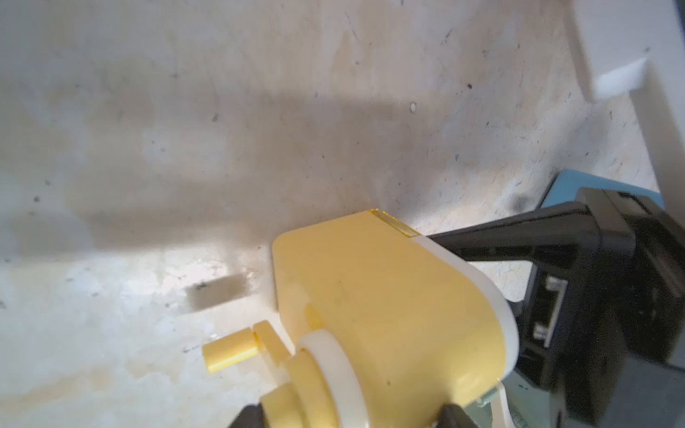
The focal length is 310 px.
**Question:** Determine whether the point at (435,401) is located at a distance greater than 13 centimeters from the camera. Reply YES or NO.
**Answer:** NO

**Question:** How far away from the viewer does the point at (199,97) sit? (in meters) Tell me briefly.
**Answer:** From where the picture was taken, the point at (199,97) is about 0.102 meters away.

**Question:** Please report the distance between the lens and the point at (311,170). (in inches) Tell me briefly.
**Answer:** From the lens, the point at (311,170) is about 5.3 inches away.

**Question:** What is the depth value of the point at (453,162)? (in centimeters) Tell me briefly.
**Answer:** The camera is separated from the point at (453,162) by 18.0 centimeters.

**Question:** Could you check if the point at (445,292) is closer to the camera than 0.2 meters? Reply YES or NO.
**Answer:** YES

